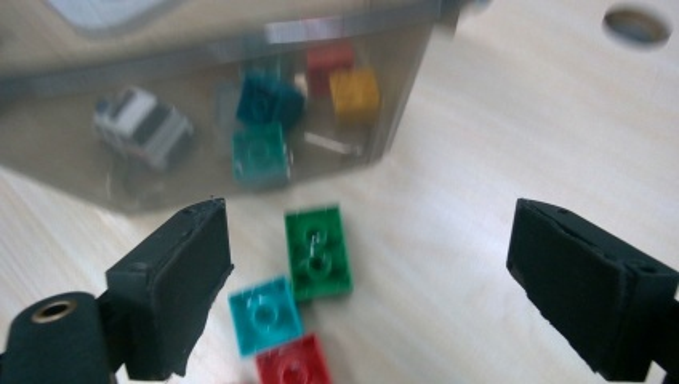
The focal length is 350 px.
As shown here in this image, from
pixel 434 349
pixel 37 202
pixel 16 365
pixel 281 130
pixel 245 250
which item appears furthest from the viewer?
pixel 37 202

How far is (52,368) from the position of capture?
0.151 feet

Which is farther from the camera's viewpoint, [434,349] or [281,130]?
[434,349]

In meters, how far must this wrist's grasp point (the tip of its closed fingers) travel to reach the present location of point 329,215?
0.087

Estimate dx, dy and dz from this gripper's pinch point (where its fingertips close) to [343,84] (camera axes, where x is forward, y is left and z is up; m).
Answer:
(0.034, 0.007, 0.052)

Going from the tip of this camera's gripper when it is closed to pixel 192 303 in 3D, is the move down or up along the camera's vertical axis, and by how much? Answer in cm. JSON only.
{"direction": "down", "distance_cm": 1.8}

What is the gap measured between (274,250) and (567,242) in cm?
16.7

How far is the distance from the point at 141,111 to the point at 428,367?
0.586 ft

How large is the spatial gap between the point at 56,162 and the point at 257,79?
3.98 inches

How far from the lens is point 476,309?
193mm

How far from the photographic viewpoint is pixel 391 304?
196 mm

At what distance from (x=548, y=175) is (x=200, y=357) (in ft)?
0.783

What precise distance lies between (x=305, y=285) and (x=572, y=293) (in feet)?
0.435

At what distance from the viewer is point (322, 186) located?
231mm

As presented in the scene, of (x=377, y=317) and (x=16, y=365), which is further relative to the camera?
(x=377, y=317)

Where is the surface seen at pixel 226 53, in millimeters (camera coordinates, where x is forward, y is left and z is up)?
(107, 35, 42)

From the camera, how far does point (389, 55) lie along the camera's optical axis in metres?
0.140

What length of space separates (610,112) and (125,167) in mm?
312

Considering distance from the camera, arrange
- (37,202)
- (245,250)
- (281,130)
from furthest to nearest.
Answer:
(37,202) > (245,250) > (281,130)

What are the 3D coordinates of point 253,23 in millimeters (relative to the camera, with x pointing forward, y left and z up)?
(301, 74, 146)

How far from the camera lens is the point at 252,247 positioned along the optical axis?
8.42 inches

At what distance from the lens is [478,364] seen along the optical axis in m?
0.181

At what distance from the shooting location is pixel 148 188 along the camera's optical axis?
191 mm

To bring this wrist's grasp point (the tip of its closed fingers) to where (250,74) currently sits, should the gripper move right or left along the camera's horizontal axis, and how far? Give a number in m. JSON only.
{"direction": "left", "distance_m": 0.039}

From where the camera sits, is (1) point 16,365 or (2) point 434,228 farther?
(2) point 434,228

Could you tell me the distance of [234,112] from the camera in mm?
142

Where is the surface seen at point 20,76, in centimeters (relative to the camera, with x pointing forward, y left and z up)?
(10.5, 9.7, 3.5)
